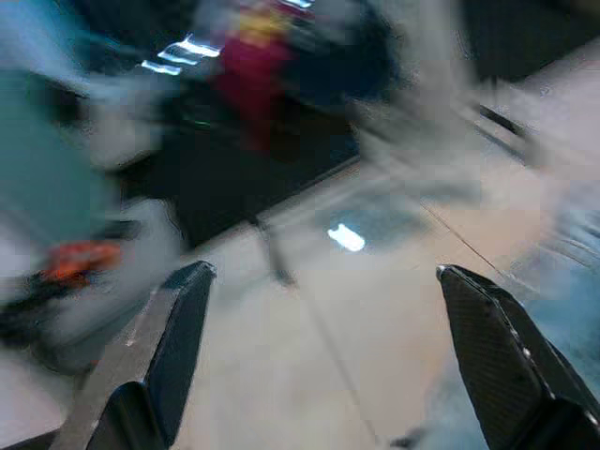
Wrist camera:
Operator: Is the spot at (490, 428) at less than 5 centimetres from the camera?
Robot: No
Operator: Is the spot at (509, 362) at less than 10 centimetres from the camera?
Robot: Yes
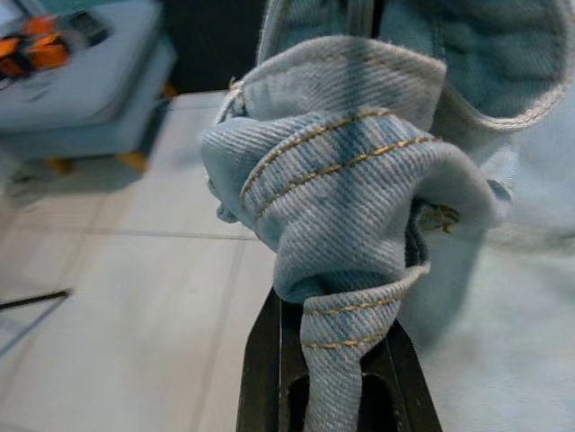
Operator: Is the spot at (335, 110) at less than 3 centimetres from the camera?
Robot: No
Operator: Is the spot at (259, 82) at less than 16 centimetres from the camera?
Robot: Yes
